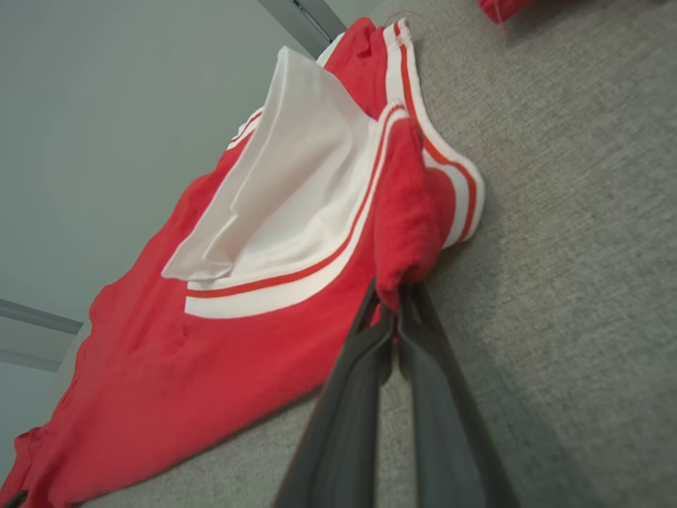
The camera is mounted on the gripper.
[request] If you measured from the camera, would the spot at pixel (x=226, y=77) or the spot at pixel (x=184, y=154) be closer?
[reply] the spot at pixel (x=226, y=77)
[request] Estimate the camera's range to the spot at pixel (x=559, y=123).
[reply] 96 millimetres
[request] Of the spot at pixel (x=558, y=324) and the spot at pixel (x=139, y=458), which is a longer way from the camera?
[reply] the spot at pixel (x=139, y=458)
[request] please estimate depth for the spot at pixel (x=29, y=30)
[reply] 491 millimetres
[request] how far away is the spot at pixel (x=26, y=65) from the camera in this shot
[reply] 521 millimetres
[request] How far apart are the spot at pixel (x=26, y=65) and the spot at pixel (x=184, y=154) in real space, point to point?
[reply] 233 millimetres
